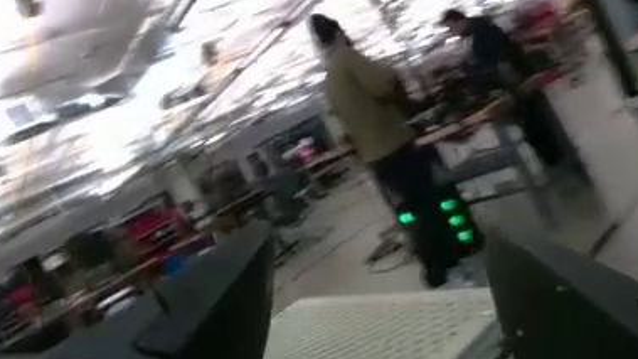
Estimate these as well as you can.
- What is the distance between the camera and point (495, 105)?
- Roughly 3.18 m
- How far does point (202, 213) lie from the point of view of this shot?
- Roughly 4.97 m
- Tell me how far into the scene point (605, 272) sits, measured from the camera.
- Roughly 0.08 m
- distance camera point (36, 24)
- Roughly 3.66 m
